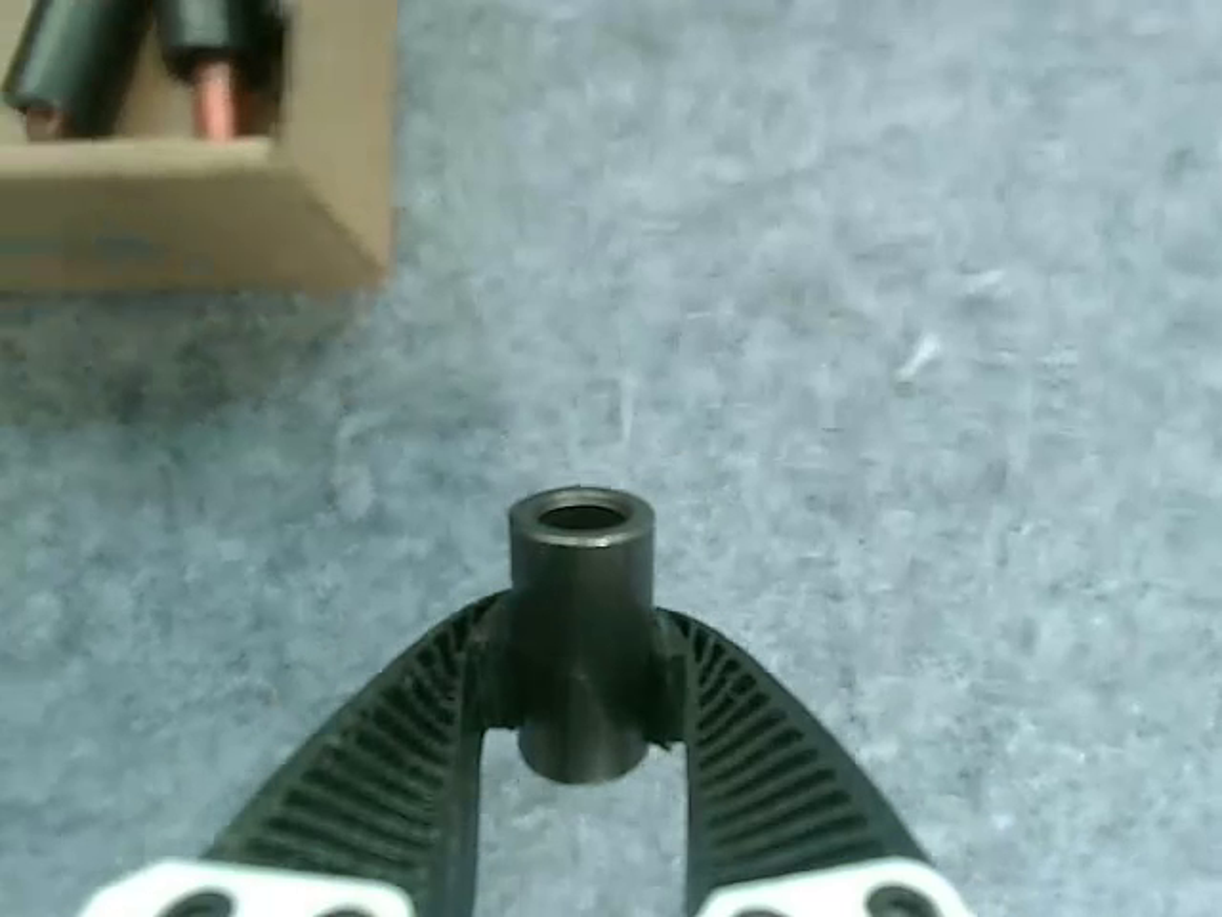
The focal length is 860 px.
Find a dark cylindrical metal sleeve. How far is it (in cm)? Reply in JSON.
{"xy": [583, 619], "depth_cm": 10.6}
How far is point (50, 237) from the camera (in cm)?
14.4
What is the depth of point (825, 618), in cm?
16.2
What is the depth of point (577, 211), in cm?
17.2
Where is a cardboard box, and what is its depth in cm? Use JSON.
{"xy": [146, 209], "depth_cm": 13.3}
